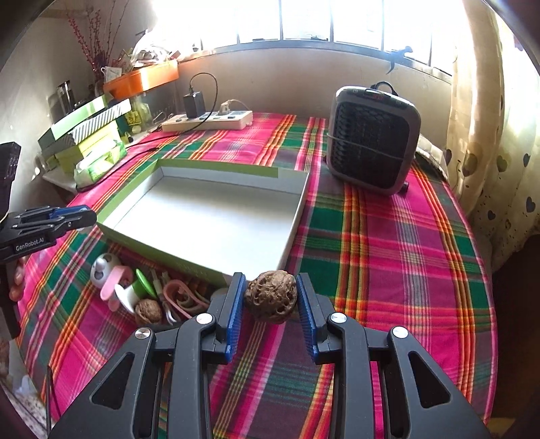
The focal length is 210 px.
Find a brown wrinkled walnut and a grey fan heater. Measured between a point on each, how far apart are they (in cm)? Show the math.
Brown wrinkled walnut: at (271, 295), depth ≈ 10.1 cm
Grey fan heater: at (372, 138), depth ≈ 20.8 cm
Gap across the image ≈ 18.4 cm
Depth gap = 20.8 - 10.1 = 10.7 cm
Distance = √(gap across the image² + depth gap²) = √(18.4² + 10.7²) = 21.3 cm
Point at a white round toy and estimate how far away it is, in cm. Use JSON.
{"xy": [102, 268], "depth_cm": 16.9}
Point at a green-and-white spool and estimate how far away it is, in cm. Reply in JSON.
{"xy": [135, 291], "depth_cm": 15.1}
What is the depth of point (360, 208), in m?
0.238
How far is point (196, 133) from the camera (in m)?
0.444
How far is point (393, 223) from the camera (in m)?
0.220
